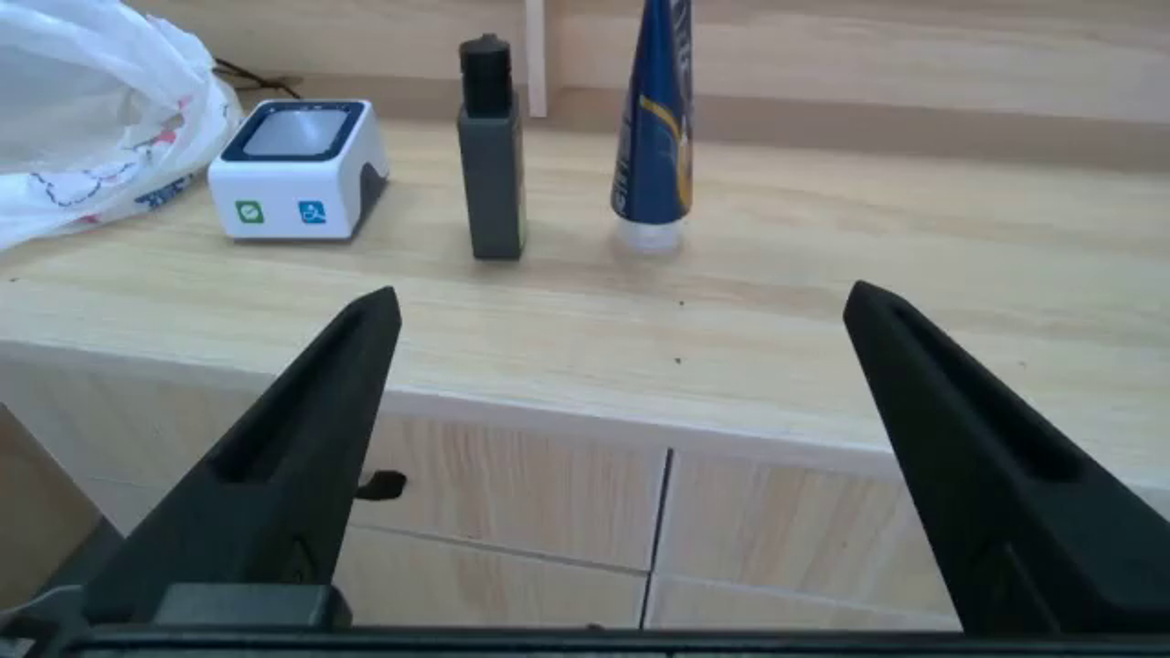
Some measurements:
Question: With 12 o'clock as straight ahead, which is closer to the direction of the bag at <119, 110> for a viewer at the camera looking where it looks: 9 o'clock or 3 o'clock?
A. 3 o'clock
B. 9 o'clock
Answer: B

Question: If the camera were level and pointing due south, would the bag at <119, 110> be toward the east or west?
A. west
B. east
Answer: B

